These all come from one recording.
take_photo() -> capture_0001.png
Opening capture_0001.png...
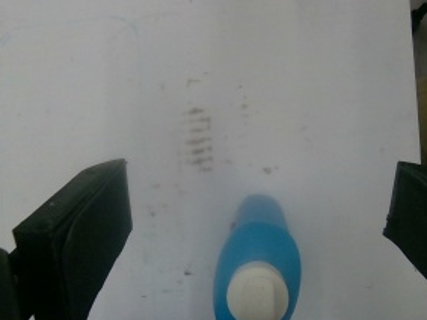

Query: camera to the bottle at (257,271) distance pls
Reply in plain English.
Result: The camera is separated from the bottle at (257,271) by 6.8 in.
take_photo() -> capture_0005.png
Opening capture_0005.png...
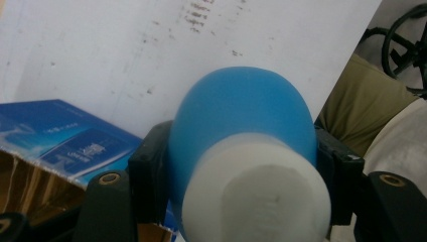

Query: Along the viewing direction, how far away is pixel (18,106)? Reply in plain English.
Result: Measured from the camera, pixel (18,106) is 10.6 in away.
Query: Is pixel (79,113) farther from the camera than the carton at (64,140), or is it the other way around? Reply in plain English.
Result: Between pixel (79,113) and the carton at (64,140), the object deeper in the scene is pixel (79,113).
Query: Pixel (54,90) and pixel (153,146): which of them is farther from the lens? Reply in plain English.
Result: Comparing pixel (153,146) and pixel (54,90), the more distant object is pixel (54,90).
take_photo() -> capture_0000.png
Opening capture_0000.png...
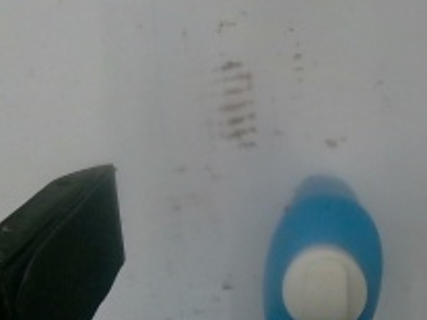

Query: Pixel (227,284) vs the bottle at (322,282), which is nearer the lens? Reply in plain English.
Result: Between pixel (227,284) and the bottle at (322,282), the one closer to the camera is the bottle at (322,282).
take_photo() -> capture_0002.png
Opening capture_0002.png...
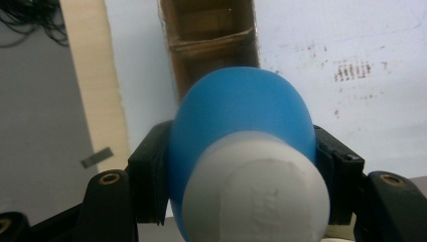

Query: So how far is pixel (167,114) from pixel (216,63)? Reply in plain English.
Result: distance from pixel (167,114) to pixel (216,63) is roughly 5.2 in
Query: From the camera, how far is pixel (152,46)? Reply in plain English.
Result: The depth of pixel (152,46) is 16.0 in.
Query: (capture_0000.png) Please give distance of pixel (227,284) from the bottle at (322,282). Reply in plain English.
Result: The direct distance between pixel (227,284) and the bottle at (322,282) works out to 8.5 in.
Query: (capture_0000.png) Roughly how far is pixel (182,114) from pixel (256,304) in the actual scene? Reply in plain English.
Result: The vector from pixel (182,114) to pixel (256,304) has a length of 6.6 in.
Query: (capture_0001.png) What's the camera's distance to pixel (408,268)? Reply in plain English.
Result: The estimated depth of pixel (408,268) from the camera is 13.3 in.
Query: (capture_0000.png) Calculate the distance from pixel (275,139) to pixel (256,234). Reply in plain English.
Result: Measured in 3D, the distance from pixel (275,139) to pixel (256,234) is 3.1 in.
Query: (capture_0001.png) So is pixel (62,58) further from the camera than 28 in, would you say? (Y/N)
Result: N
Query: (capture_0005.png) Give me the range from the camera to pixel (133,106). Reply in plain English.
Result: The range from the camera to pixel (133,106) is 13.6 in.
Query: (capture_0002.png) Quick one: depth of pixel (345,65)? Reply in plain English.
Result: Pixel (345,65) lies at roughly 16.6 in from the camera.
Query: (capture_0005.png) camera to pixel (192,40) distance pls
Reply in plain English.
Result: The range from the camera to pixel (192,40) is 12.9 in.
